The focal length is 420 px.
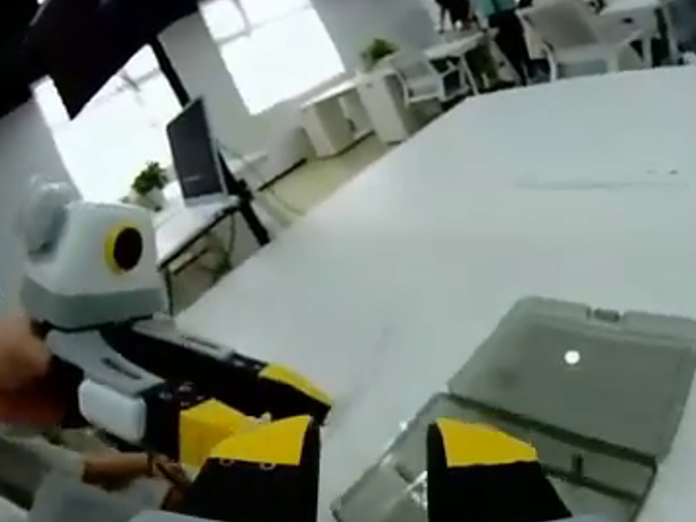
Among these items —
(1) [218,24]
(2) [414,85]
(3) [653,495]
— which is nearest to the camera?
(3) [653,495]

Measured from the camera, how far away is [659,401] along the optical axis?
7.65 inches

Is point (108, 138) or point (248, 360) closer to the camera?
point (248, 360)

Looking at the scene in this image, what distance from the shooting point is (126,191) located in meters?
4.22

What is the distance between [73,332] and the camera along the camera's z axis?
172mm

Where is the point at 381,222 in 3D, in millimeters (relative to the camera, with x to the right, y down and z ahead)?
(56, -64, 696)

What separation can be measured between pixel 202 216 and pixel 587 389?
841mm

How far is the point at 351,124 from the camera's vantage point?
4940mm

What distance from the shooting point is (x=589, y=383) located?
239 mm

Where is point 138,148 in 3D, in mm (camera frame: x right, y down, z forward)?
(-2436, -1256, 4217)

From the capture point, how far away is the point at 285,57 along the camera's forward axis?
4981 mm

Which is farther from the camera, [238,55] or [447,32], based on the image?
[238,55]

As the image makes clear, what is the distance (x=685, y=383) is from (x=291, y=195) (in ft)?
14.04

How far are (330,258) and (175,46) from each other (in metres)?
4.94

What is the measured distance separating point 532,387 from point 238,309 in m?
0.51

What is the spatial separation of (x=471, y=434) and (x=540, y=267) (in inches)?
14.02

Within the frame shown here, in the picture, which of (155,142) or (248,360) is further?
(155,142)

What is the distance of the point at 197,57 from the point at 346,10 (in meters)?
2.32

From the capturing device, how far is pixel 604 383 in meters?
0.23

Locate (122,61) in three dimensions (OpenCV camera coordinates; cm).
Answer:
(-54.3, -45.8, 79.4)

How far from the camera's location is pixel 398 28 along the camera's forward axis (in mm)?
5650

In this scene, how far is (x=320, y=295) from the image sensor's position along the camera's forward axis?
0.58m

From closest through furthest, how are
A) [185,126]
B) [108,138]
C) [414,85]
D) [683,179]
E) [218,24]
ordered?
[683,179]
[185,126]
[414,85]
[108,138]
[218,24]
